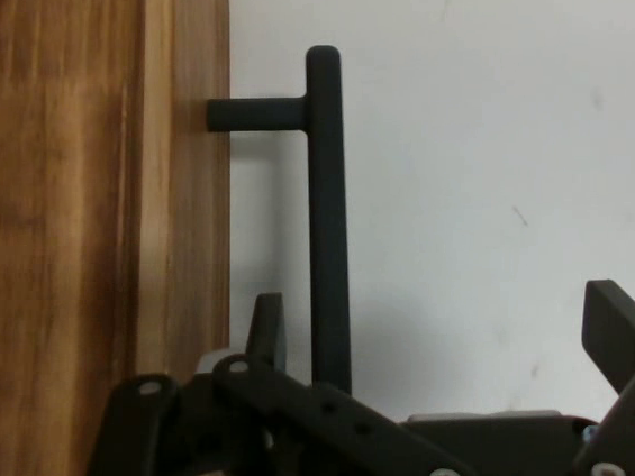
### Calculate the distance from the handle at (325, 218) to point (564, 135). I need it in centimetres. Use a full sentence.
A straight line from the handle at (325, 218) to point (564, 135) would be 12.9 cm long.

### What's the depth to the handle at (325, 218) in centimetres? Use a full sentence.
The range from the camera to the handle at (325, 218) is 26.0 cm.

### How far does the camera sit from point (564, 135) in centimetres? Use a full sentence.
Point (564, 135) has a depth from the camera of 31.4 cm.

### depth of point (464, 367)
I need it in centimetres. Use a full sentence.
Point (464, 367) lies at roughly 29.3 cm from the camera.

